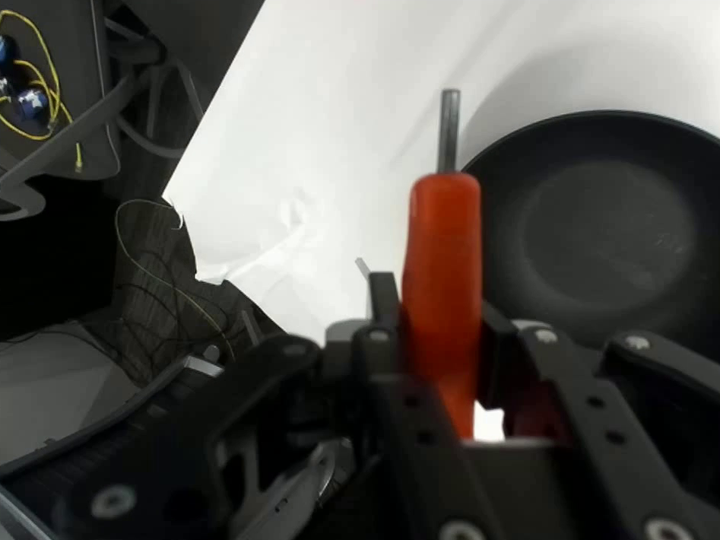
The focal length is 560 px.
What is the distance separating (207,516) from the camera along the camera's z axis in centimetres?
7.7

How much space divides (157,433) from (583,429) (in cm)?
6.9

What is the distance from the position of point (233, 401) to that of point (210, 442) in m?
0.01

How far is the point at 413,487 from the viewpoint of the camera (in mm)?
76

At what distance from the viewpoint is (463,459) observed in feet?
0.27

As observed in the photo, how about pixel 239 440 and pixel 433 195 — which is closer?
pixel 239 440

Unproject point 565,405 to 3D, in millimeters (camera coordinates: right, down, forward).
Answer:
(34, 23, 95)

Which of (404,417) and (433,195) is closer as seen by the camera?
(404,417)

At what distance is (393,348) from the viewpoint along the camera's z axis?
0.395ft

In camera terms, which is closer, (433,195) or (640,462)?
(640,462)

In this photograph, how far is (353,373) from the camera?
12.1 cm

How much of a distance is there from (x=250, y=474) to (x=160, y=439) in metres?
0.02

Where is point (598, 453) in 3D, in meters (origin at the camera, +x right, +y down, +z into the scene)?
(0.035, 0.027, 0.084)

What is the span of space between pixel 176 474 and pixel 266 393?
0.085 feet

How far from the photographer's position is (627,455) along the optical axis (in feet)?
0.27

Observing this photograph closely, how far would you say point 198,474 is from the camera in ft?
0.27

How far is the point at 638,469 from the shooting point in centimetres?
8.0
